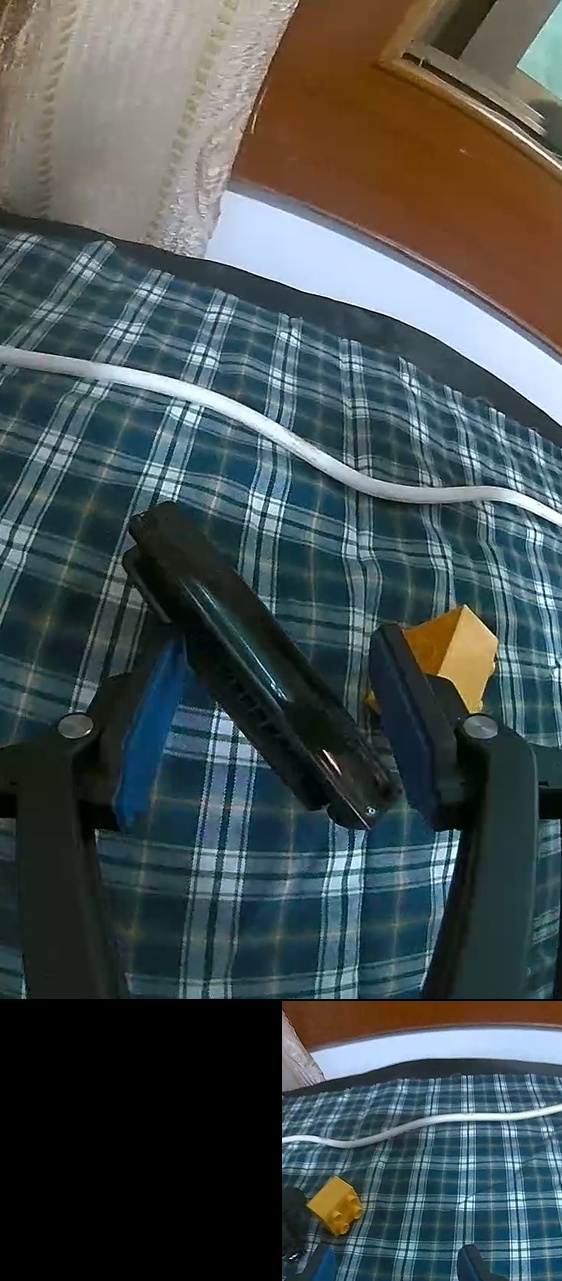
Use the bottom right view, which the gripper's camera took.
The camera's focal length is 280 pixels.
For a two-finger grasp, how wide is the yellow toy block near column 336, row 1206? 3.5 centimetres
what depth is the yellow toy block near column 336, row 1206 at 18.6 centimetres
